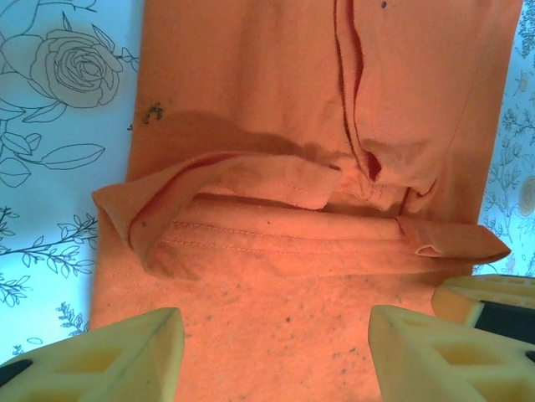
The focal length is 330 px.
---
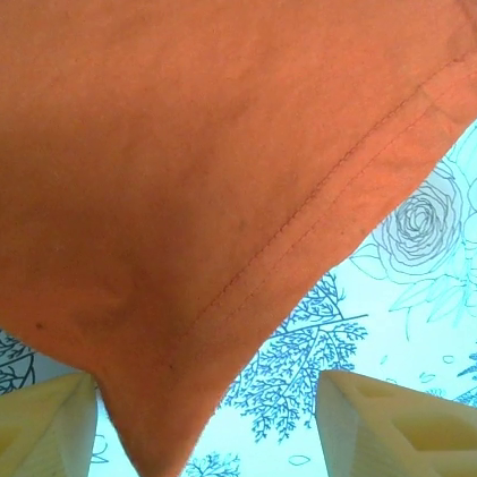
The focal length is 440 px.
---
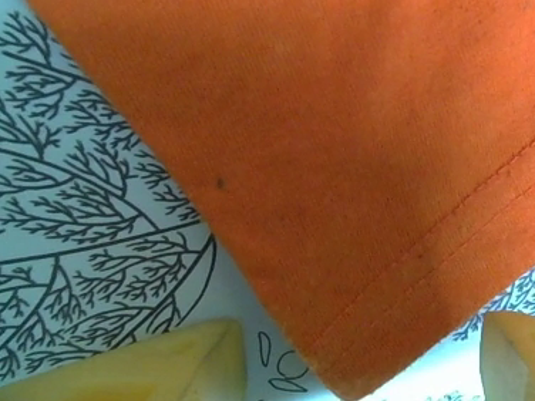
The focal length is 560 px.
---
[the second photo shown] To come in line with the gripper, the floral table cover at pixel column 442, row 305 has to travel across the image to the left.
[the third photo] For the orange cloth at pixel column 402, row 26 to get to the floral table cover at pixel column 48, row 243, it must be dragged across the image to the left.
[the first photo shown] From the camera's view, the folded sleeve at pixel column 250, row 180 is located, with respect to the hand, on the left.
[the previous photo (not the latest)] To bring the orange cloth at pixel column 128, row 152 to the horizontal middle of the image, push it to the right.
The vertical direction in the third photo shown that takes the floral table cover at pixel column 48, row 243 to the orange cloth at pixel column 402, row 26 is up.
